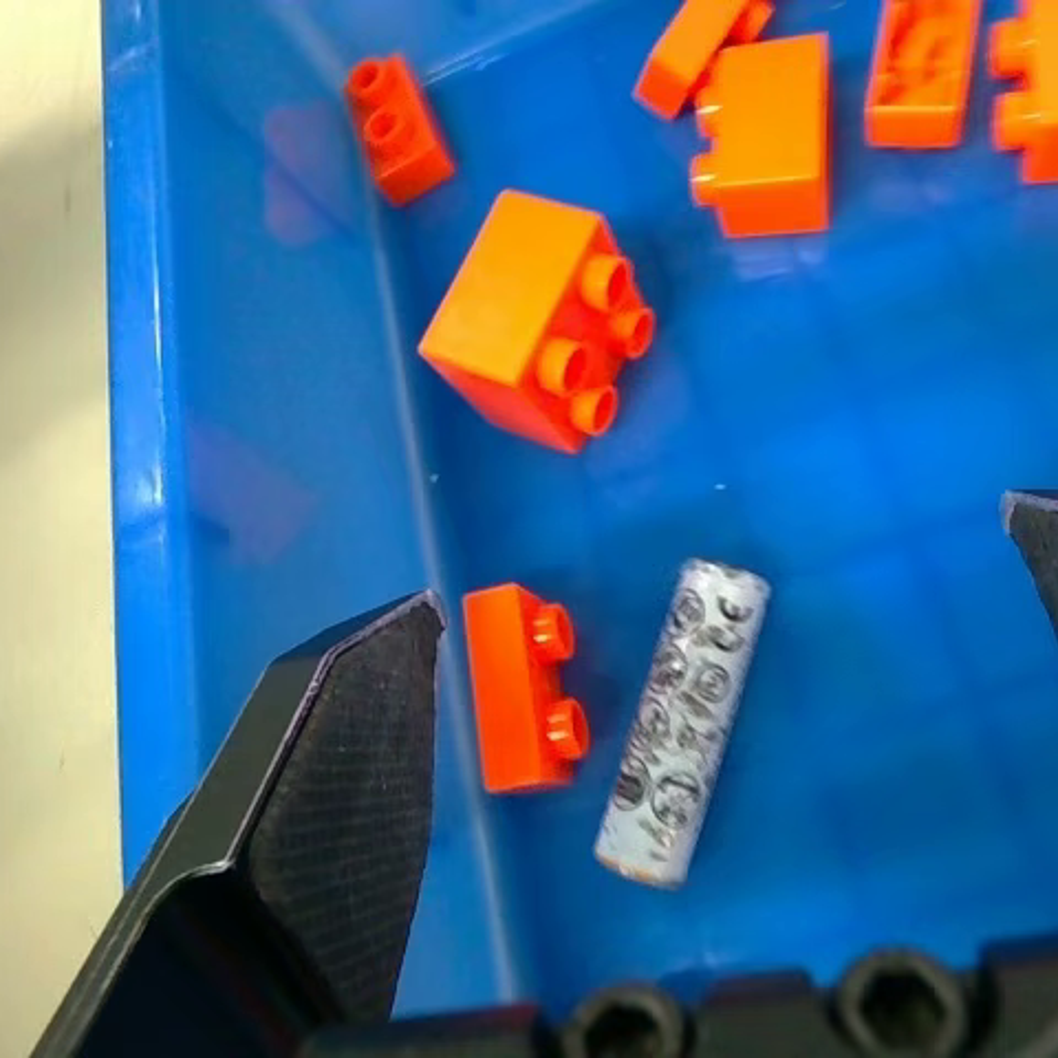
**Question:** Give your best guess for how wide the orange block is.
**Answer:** 0.016 m

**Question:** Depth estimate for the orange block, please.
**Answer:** 0.140 m

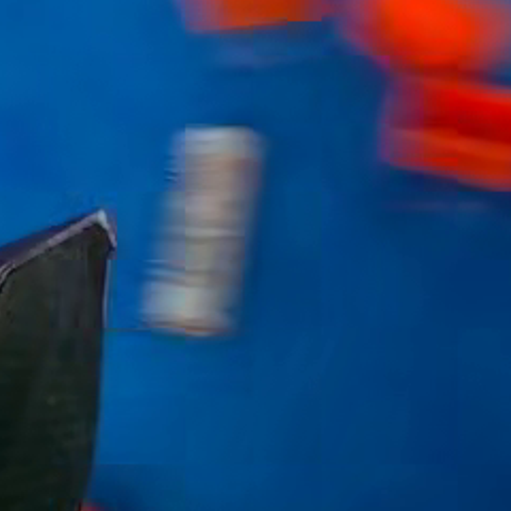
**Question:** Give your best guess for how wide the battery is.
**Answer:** 0.020 m

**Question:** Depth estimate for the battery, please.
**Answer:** 0.182 m

